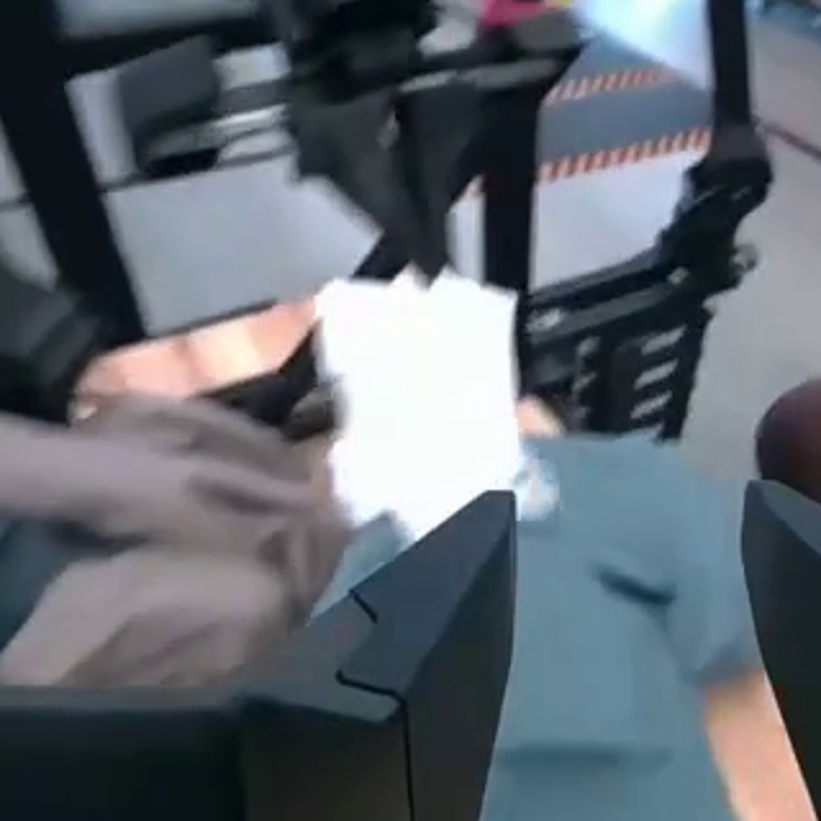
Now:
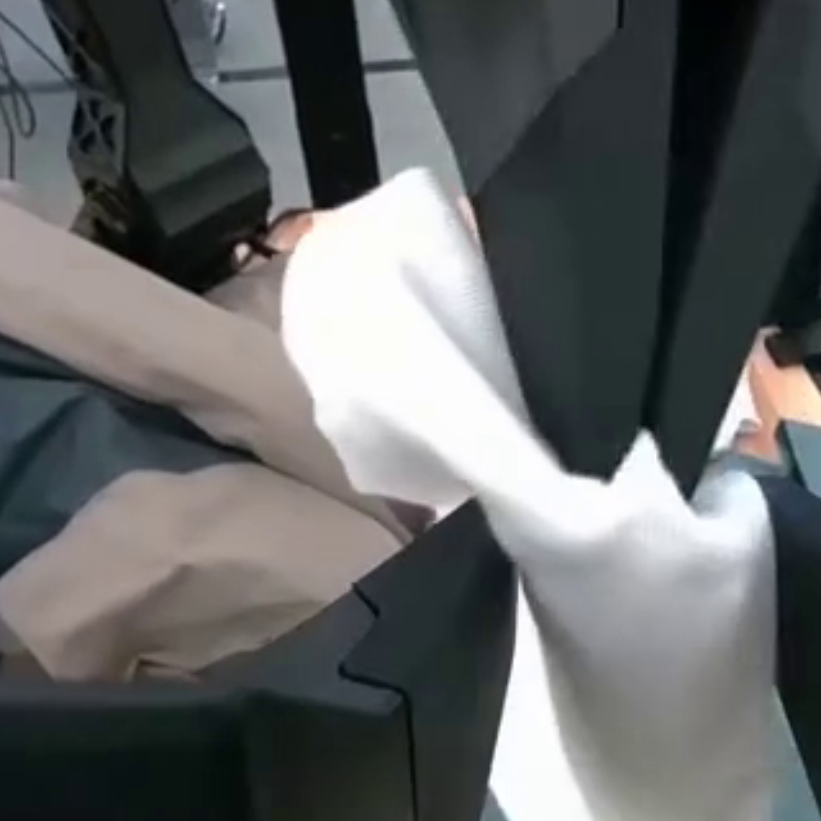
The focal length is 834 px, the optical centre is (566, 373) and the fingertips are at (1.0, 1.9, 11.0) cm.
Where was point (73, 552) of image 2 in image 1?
[43, 628]
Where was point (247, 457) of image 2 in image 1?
[142, 542]
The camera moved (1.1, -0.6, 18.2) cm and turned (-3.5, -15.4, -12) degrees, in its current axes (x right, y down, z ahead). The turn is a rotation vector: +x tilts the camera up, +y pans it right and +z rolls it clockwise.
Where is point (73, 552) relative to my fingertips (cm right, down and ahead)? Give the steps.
In image 1: (43, 628)
Lens distortion: small
Without the rotation = (43, 628) rotated by (3.5, 15.4, 12) degrees = (289, 469)
Disparity in x = 289 - 73 = 216 px
Pixels from centre = 289 - 566 = -277 px
Depth = (focal length * move right - pixels from centre * move ahead) / disparity = (834 * 1.1 - (-277) * 18.2) / 216 = (917.4 - (-5041.4)) / 216 = 5958.8 / 216 = 27.6 cm
Right of the camera ~ -16.5 cm
Down from the camera ~ 6.0 cm
From the fingertips = (right, down, depth) - fingertips = (-16.5, 6.0, 27.6) - (1.0, 1.9, 11.0) = (-17.5, 4.1, 16.6) cm
Would closing now pinch that exact spot? no
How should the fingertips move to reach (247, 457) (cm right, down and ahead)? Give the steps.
In image 1: (142, 542)
Lens distortion: small
Without the rotation = (142, 542) rotated by (3.5, 15.4, 12) degrees = (379, 416)
Disparity in x = 379 - 247 = 132 px
Pixels from centre = 379 - 566 = -187 px
Depth = (focal length * move right - pixels from centre * move ahead) / disparity = (834 * 1.1 - (-187) * 18.2) / 132 = (917.4 - (-3403.4)) / 132 = 4320.8 / 132 = 32.7 cm
Right of the camera = (x - centre x) * depth / focal length = (247 - 566) * 32.7 / 834 = -12.5 cm
Down from the camera = (y - centre y) * depth / focal length = (457 - 373) * 32.7 / 834 = 3.3 cm
From the fingertips = (right, down, depth) - fingertips = (-12.5, 3.3, 32.7) - (1.0, 1.9, 11.0) = (-13.5, 1.4, 21.7) cm
Would closing now pinch that exact spot? no
